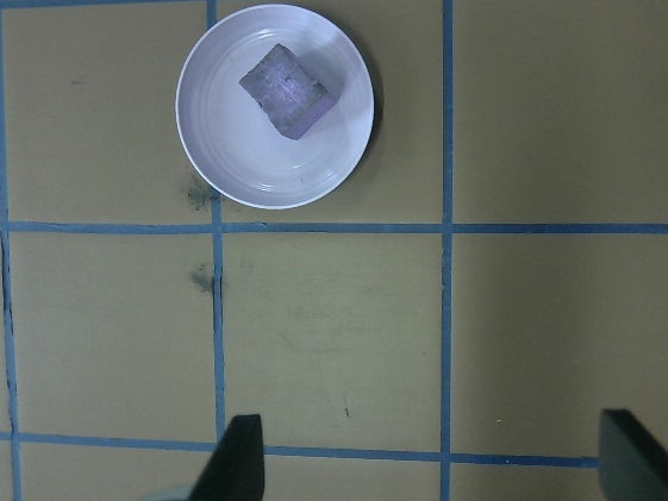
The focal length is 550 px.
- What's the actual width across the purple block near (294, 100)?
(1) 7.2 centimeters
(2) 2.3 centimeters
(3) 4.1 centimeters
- 1
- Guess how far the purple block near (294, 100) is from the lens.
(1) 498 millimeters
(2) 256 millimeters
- 1
